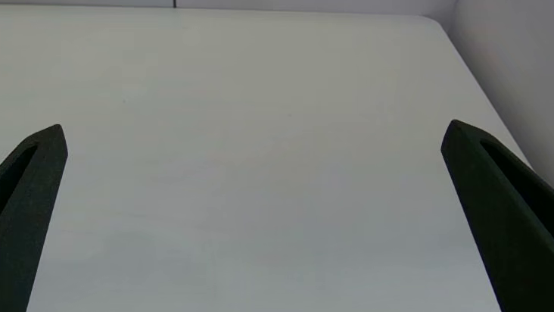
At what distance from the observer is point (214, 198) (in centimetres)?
42.2

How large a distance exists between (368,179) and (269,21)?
327 millimetres

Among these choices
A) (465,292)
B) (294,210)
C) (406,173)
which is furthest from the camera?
(406,173)

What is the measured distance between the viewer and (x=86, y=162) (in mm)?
442

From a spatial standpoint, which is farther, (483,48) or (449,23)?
(449,23)

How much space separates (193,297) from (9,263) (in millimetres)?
277

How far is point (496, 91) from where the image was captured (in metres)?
0.607

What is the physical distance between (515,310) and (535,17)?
1.696 feet

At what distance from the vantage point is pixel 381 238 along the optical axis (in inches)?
15.95

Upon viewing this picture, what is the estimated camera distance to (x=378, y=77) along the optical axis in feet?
1.968

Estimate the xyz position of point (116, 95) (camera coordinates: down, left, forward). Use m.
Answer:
(-0.067, 0.179, 0.528)

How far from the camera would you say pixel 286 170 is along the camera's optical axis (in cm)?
45.8

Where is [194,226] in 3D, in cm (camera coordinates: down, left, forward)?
(5.8, 6.8, 39.6)

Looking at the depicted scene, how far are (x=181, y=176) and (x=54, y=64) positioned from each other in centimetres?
26.0

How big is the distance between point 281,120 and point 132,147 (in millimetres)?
157

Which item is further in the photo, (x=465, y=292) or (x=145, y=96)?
(x=145, y=96)

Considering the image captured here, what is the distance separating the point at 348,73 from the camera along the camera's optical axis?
604 millimetres

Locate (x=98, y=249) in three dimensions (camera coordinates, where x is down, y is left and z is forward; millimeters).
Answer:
(73, 140, 368)

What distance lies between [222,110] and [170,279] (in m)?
0.221

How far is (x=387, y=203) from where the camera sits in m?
0.438

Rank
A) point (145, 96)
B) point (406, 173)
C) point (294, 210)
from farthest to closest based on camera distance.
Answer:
point (145, 96) → point (406, 173) → point (294, 210)

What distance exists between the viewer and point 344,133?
0.510 metres
